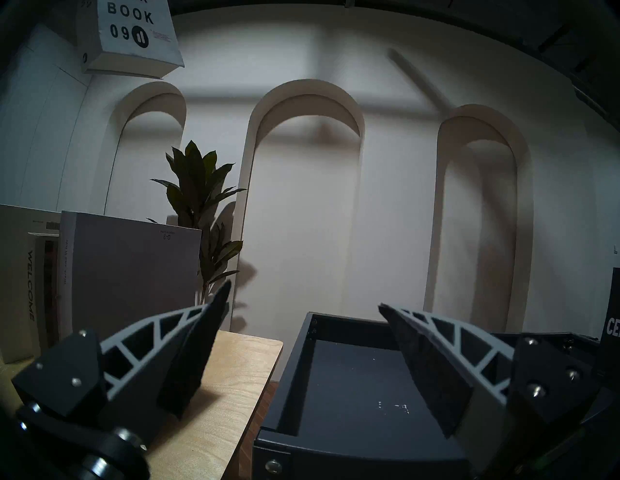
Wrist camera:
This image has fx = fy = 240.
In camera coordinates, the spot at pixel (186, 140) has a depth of 1.6 metres.
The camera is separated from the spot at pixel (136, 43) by 0.2 metres.
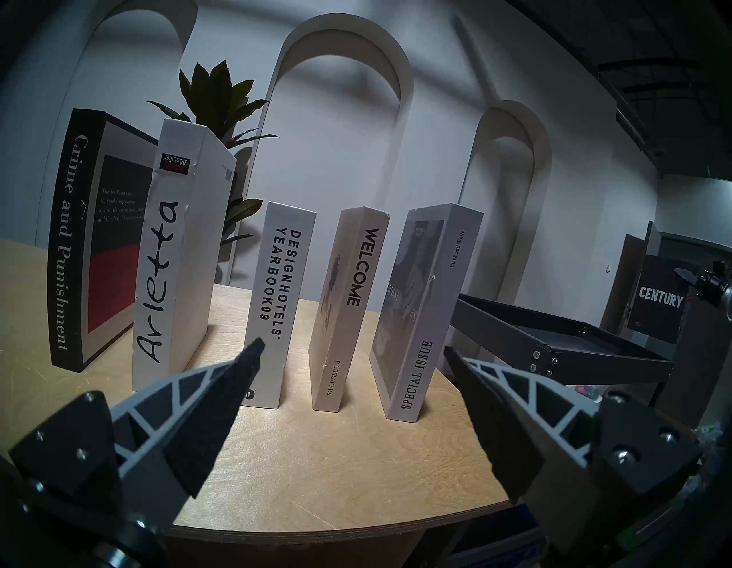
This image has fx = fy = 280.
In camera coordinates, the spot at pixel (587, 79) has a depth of 1.9 metres.
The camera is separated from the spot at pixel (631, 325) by 2.6 metres.
